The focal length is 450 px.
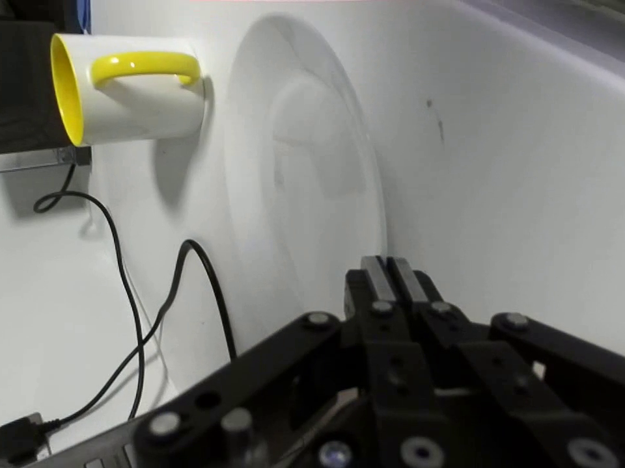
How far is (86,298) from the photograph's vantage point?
70.7 cm

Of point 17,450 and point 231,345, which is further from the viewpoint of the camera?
point 17,450

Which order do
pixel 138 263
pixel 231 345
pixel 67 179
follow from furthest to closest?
pixel 67 179
pixel 138 263
pixel 231 345

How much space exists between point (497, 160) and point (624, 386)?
0.355 ft

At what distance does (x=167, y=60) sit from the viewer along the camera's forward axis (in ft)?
1.036

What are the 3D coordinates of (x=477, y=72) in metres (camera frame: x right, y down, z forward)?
(0.066, -0.065, 0.182)

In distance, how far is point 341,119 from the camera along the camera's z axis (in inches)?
9.06

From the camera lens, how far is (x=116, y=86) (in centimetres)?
32.6

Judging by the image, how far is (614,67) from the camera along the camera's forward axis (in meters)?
0.148

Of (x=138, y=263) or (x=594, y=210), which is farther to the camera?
(x=138, y=263)

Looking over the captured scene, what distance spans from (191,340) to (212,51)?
0.335m

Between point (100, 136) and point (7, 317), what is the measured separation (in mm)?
468

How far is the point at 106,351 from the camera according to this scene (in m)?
0.645

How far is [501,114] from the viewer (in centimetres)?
17.8

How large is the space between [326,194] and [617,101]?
144 mm

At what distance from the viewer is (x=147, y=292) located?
2.078 ft

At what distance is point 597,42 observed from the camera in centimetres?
15.0

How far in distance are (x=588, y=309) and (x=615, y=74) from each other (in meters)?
0.083

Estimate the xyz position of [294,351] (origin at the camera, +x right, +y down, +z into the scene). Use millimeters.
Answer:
(-4, 28, 105)

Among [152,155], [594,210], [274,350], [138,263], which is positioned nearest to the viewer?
[274,350]

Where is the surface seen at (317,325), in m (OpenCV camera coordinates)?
(0.001, 0.024, 0.115)

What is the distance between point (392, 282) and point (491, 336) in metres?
0.038

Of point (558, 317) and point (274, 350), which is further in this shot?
point (558, 317)
